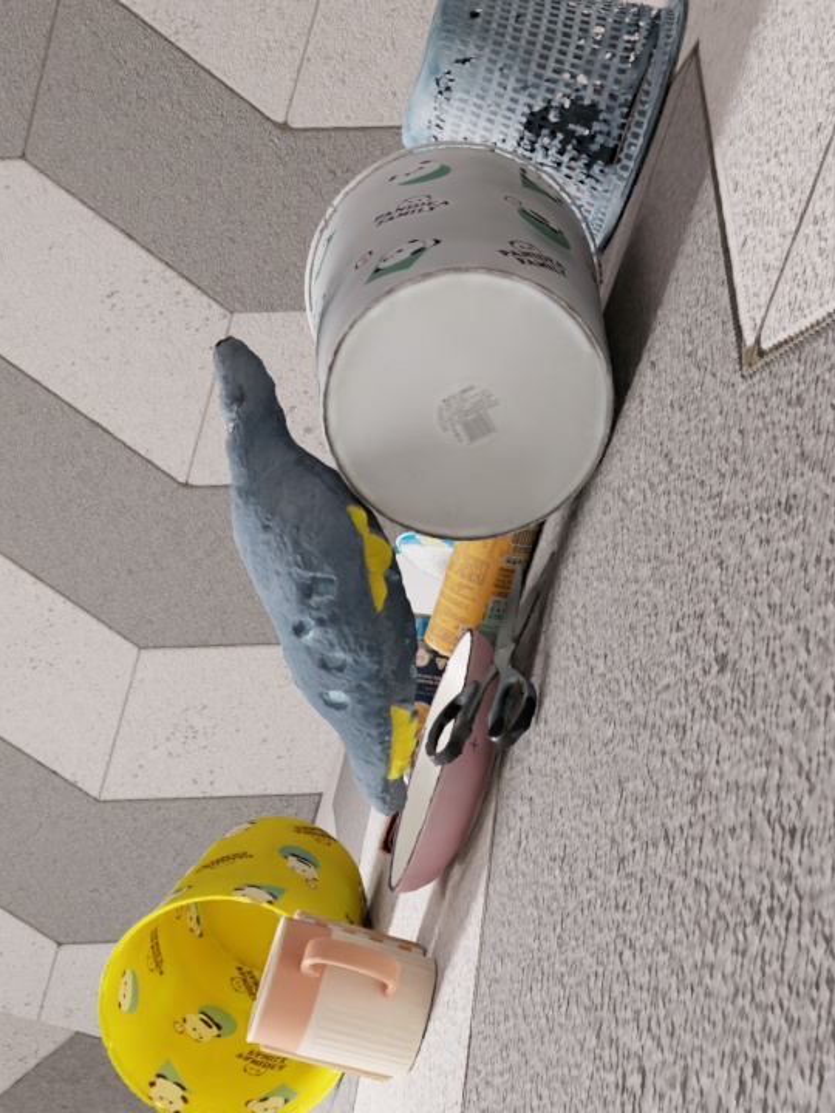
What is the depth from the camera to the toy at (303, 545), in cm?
94.4
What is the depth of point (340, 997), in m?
0.879
